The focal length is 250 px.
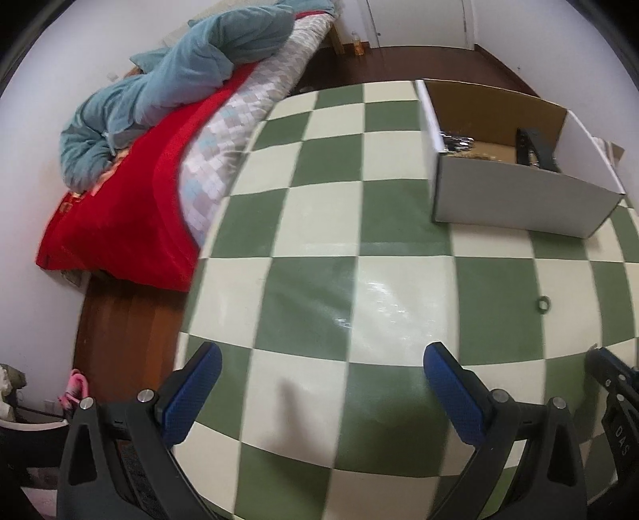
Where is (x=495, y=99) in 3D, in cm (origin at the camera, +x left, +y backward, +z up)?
(-16.9, -14.8, 16.7)

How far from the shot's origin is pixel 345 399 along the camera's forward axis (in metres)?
0.149

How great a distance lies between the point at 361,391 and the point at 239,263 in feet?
0.502

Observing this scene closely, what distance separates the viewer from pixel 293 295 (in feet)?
0.628

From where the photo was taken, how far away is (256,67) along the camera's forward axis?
1.505 ft

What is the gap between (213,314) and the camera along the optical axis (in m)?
0.206

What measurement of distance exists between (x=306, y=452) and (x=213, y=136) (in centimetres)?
42.6

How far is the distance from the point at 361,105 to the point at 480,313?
0.968 ft

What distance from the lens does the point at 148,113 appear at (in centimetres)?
37.9

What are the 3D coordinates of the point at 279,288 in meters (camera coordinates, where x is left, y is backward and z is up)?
(0.034, -0.198, -0.014)

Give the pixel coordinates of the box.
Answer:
[519, 200]

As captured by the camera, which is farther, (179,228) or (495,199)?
(179,228)

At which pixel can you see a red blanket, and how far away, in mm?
(120, 224), 358 mm

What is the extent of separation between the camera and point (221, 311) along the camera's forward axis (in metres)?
0.205

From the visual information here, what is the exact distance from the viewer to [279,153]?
275mm

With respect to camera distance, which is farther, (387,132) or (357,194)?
(387,132)

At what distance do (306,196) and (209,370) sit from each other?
0.182 metres

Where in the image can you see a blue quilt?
(180,80)

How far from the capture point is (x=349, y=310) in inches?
6.86

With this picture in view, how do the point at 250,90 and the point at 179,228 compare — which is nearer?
the point at 179,228
